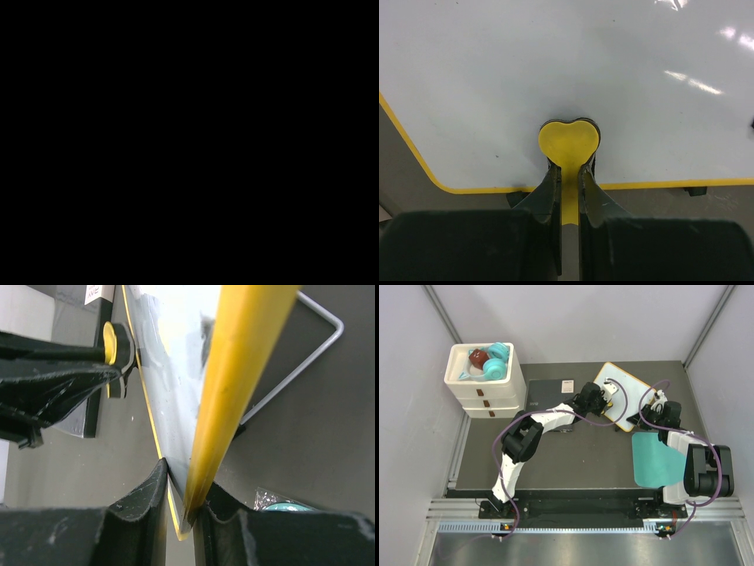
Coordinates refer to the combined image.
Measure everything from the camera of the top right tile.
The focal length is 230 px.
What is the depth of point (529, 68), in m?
0.164
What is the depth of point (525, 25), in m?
0.155
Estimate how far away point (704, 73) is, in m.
0.159
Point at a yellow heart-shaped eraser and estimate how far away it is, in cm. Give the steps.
Pixel: (569, 140)
Endpoints: (569, 122), (569, 223)
Size in the image = 223 − 122 = 101 px
Real size ≈ 6.1 cm
Depth = focal length × real size / size in the image = 230 × 6.1 / 101 = 13.9 cm
